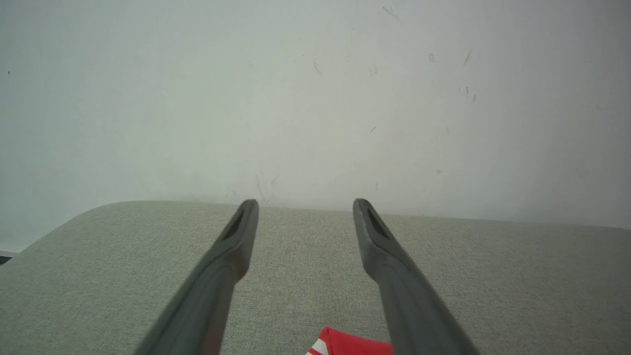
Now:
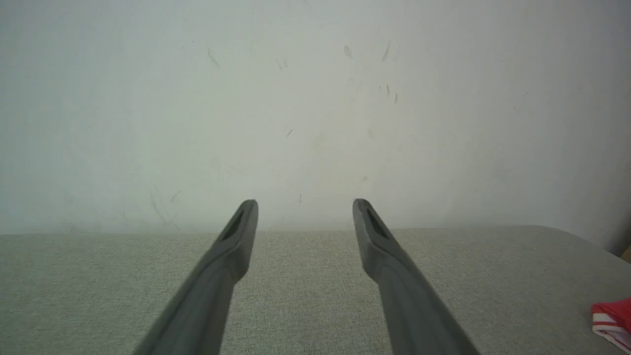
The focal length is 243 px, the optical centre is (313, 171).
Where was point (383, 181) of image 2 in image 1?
[455, 175]
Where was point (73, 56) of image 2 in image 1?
[212, 68]
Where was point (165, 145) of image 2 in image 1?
[272, 137]
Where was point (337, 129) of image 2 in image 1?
[416, 127]
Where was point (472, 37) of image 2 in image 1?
[554, 40]
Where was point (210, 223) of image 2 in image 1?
[297, 202]
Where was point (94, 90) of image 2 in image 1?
[225, 93]
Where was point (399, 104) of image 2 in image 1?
[476, 104]
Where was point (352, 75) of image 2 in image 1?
[433, 78]
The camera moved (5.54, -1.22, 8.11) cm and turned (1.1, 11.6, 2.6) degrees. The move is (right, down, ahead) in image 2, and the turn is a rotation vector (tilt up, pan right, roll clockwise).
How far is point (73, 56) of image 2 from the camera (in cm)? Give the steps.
In image 1: (212, 68)
Lens distortion: too large to triangulate
Depth ≈ 32.5 cm
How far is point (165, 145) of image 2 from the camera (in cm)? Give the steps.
In image 1: (272, 137)
Lens distortion: small
Without the rotation = (272, 137) rotated by (-1.1, -11.6, -2.6) degrees = (218, 143)
Parallax in x = 218 - 165 = 53 px
Pixels from centre = 218 - 313 = -95 px
Depth = (focal length × move right - pixels from centre × move ahead) / parallax = (243 × 5.54 - (-95) × 8.11) / 53 = (1346.22 - (-770.45)) / 53 = 2116.67 / 53 = 39.9 cm
